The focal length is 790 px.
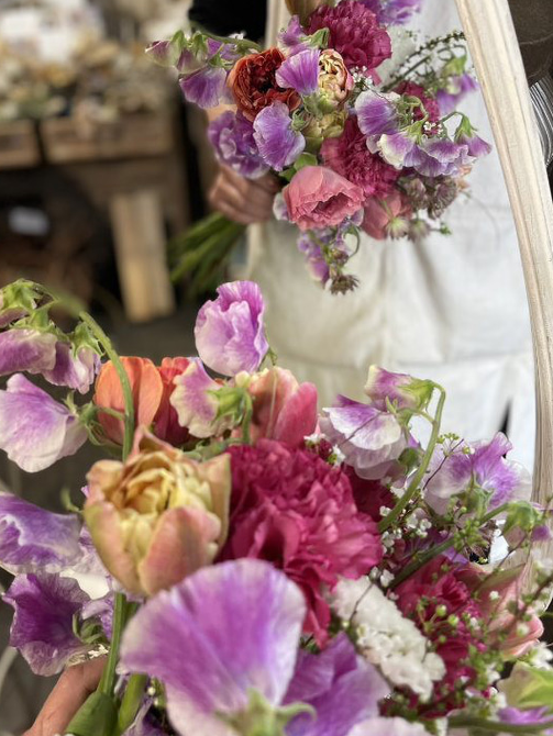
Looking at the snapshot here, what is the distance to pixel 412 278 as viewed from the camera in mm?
819

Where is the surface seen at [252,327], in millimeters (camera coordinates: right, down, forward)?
(-11, -18, 358)

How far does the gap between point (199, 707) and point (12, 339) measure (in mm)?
179

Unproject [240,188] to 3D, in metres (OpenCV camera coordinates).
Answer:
(-0.04, -0.17, 0.76)

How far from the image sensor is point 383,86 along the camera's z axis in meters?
0.61

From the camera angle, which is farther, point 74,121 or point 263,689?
point 74,121

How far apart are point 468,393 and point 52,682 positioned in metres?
0.73

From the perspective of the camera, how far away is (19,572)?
380 millimetres

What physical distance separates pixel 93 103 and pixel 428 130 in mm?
2010

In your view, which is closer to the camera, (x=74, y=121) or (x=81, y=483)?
(x=81, y=483)

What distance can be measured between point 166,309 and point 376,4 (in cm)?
181

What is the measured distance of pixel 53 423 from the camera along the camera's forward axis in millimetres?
342

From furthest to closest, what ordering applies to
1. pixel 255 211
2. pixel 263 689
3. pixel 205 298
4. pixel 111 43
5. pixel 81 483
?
1. pixel 111 43
2. pixel 205 298
3. pixel 81 483
4. pixel 255 211
5. pixel 263 689

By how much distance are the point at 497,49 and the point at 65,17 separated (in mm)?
2303

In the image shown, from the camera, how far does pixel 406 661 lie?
29cm

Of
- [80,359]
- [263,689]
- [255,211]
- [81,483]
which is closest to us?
[263,689]

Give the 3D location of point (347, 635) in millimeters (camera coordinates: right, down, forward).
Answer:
(28, 104, 309)

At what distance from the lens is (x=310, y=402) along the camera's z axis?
0.35m

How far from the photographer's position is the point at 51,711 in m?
0.38

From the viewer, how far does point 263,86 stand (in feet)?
1.62

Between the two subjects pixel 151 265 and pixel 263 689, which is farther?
pixel 151 265

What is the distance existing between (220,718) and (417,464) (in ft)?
0.52

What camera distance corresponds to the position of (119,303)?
93.0 inches
